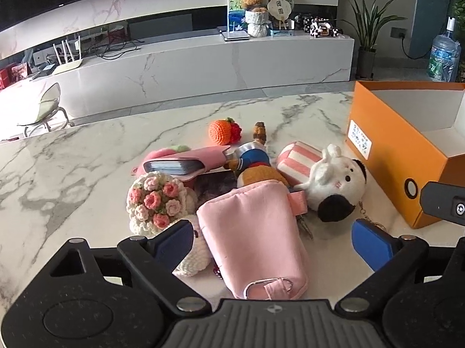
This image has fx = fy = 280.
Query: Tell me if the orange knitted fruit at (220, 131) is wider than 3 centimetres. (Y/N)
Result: Y.
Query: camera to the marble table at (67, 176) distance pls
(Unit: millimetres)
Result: Close to 394 millimetres.
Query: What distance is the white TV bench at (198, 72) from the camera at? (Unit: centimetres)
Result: 151.0 centimetres, roughly.
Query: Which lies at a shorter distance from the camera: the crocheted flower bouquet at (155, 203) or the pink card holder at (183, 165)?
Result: Should be the crocheted flower bouquet.
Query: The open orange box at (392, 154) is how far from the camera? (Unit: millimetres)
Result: Somewhere near 357 millimetres.
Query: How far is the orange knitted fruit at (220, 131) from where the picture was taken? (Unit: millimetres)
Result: Roughly 454 millimetres.
